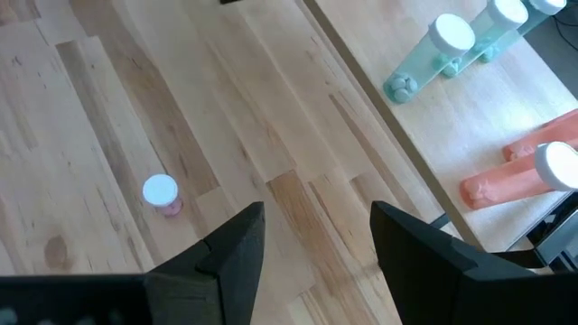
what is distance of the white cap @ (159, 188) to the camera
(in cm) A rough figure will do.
24
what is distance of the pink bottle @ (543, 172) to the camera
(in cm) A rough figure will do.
15
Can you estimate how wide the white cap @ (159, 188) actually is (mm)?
27
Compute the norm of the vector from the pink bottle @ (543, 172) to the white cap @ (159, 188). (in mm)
256
